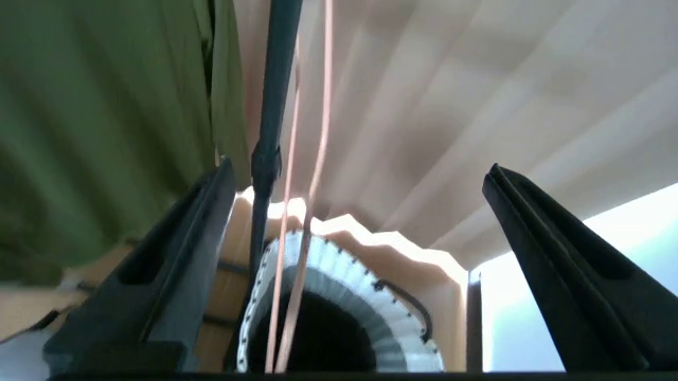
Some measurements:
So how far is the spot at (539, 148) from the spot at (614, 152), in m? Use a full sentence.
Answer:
A string stretched from the spot at (539, 148) to the spot at (614, 152) would measure 0.129 m.
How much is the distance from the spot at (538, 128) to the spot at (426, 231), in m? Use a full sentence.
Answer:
The actual distance between the spot at (538, 128) and the spot at (426, 231) is close to 0.544 m.
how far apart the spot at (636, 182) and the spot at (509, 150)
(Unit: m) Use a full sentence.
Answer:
The spot at (636, 182) and the spot at (509, 150) sit about 0.248 m from each other.
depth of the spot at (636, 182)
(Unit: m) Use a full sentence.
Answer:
Seen from the camera, the spot at (636, 182) lies at a depth of 0.694 m.
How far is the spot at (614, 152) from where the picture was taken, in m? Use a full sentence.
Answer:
The distance between the lens and the spot at (614, 152) is 0.667 m.
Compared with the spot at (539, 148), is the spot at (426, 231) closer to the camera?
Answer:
no
